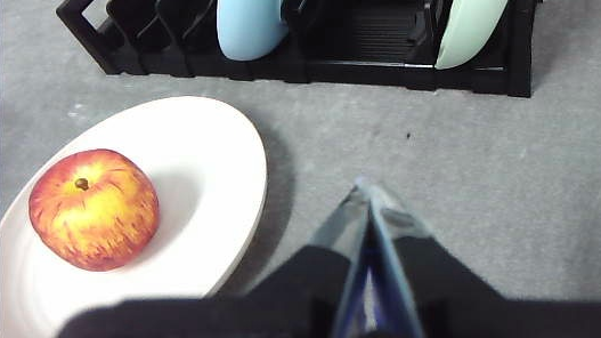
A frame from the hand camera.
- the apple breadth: 7.7 cm
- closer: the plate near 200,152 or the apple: the apple
